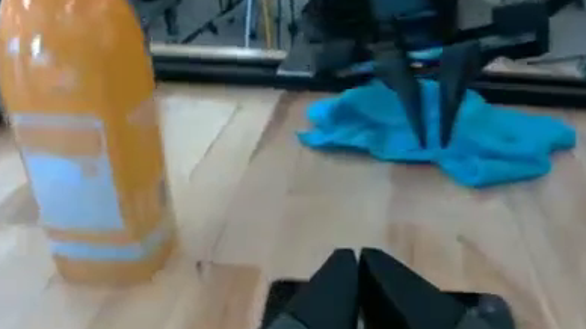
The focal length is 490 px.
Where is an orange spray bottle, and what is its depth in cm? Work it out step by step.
Location: (85, 135)
Opposite edges: (1, 107), (153, 82)
Span in the image = sqrt((153 - 1)^2 + (107 - 82)^2) = 154 px
True span: about 8.2 cm
Distance = focal length * true span / span in the image = 490 * 8.2 / 154 = 26.1 cm
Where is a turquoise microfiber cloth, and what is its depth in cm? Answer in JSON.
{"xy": [508, 142], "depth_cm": 50.7}
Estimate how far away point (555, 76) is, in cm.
66.4
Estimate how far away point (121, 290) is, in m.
0.325
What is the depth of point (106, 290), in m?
0.325
